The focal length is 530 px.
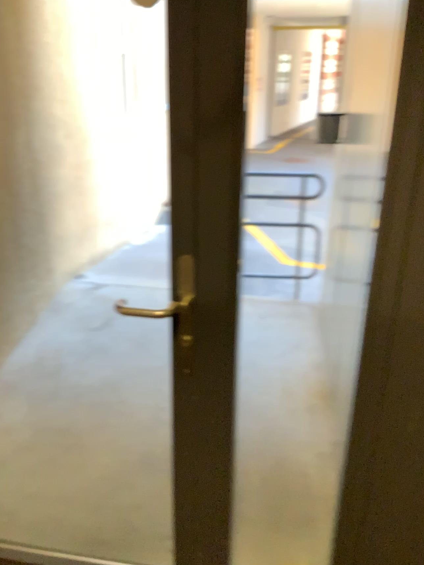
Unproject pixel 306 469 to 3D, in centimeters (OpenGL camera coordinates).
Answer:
(39, -77, -219)

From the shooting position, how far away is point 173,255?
43.6 inches

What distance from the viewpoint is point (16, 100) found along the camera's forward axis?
122 inches

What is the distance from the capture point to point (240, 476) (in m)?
2.16

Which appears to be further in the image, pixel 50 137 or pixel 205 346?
pixel 50 137

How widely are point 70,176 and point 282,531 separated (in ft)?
9.17

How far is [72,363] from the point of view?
290cm

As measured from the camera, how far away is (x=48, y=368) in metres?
2.86

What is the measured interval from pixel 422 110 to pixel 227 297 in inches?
20.4

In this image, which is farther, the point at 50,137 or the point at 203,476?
the point at 50,137

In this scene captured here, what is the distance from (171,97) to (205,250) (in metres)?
0.30

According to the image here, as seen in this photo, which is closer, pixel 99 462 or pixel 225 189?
pixel 225 189

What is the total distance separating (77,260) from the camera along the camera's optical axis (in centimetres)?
390

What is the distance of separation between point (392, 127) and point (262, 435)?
69.5 inches

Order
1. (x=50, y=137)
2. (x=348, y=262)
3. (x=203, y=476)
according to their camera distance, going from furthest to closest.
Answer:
(x=50, y=137)
(x=348, y=262)
(x=203, y=476)

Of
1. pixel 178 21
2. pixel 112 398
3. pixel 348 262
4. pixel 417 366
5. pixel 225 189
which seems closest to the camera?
pixel 178 21

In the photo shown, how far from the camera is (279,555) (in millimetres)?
1742

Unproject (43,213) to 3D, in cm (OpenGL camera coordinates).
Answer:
(-113, 46, -356)

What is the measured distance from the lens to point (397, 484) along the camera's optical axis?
1215 millimetres

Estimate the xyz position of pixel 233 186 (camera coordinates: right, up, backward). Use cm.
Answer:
(4, 19, -103)

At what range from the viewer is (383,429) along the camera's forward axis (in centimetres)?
117

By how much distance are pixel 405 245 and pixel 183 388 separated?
0.57 m

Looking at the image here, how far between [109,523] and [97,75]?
8.32 ft
